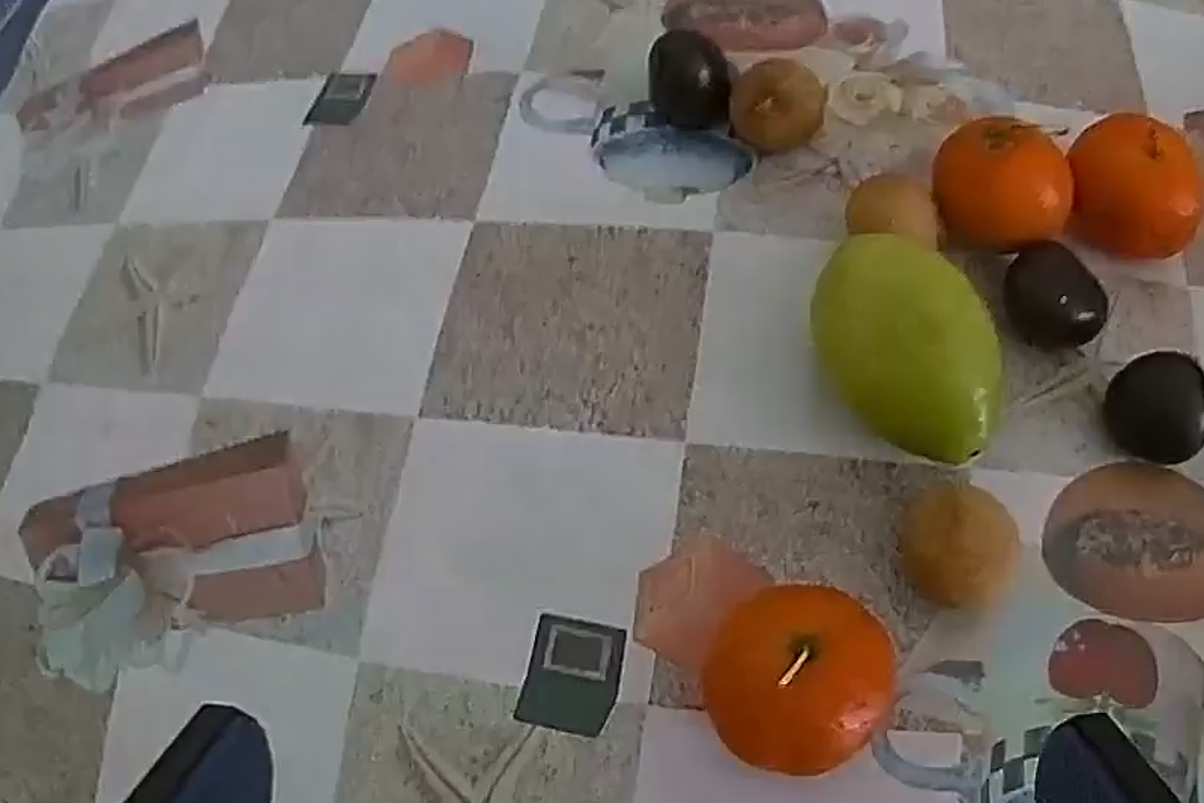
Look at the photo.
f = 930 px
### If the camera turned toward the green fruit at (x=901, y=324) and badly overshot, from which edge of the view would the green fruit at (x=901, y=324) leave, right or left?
left

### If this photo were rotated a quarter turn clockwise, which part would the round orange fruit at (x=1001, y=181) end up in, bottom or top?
bottom

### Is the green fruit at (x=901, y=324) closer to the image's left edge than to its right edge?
no

